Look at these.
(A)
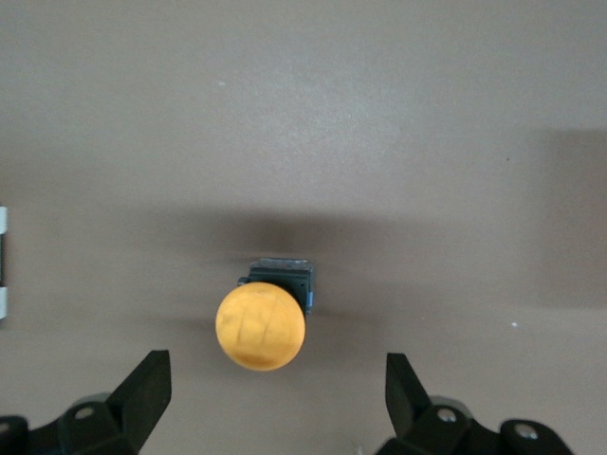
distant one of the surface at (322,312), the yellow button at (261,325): surface at (322,312)
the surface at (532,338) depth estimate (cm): 23.9
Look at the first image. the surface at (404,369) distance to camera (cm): 13.2
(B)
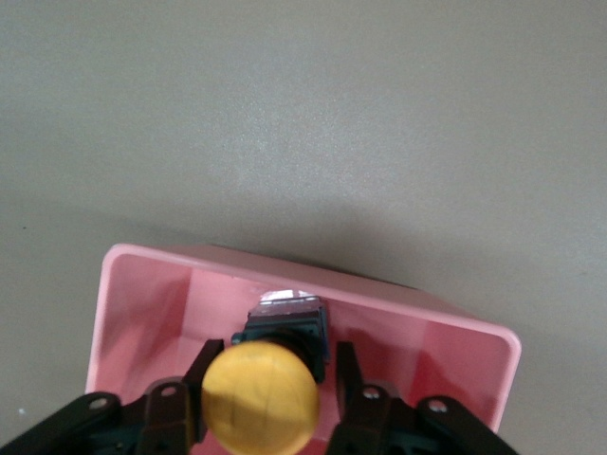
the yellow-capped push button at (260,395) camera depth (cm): 11.3
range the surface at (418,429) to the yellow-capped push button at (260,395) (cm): 4.8
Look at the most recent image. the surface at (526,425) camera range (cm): 19.6
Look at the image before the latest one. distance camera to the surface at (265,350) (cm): 15.5
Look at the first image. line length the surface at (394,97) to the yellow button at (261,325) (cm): 15.3
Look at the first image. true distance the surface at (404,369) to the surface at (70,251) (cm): 21.5
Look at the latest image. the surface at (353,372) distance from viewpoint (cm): 13.0
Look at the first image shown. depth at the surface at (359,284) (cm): 23.5
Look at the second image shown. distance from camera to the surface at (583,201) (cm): 18.5
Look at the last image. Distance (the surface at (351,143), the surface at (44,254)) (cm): 17.8
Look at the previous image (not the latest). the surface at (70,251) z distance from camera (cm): 23.3
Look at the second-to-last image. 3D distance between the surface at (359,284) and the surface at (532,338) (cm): 12.0
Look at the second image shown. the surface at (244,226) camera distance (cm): 19.4
